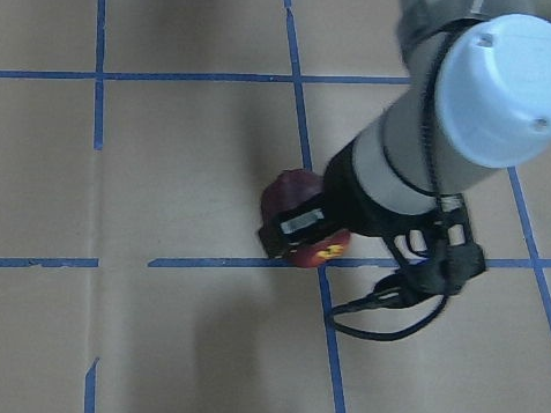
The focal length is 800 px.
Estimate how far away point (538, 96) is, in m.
0.430
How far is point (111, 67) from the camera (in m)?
0.976
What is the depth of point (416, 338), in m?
0.827
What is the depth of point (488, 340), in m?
0.831
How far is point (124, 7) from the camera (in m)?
1.024
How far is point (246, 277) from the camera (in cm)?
85.1
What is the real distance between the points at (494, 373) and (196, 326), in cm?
30.4
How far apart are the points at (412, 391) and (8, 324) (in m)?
0.411
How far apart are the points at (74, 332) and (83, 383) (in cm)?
5.1
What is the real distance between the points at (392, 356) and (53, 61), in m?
0.511
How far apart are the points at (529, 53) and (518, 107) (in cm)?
3.4
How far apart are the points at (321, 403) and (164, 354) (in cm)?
16.2
